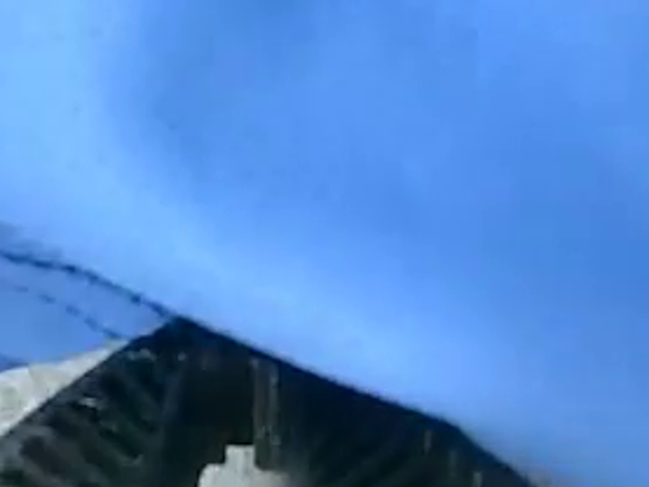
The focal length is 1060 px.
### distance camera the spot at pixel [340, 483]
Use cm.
It's 10.3 cm away.

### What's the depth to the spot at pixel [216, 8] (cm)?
Looks like 10.7 cm.

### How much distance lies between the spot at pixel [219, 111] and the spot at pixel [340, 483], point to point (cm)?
They're about 3.8 cm apart.

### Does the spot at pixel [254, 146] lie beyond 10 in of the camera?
no

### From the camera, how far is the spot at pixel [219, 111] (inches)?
It's 4.2 in away.

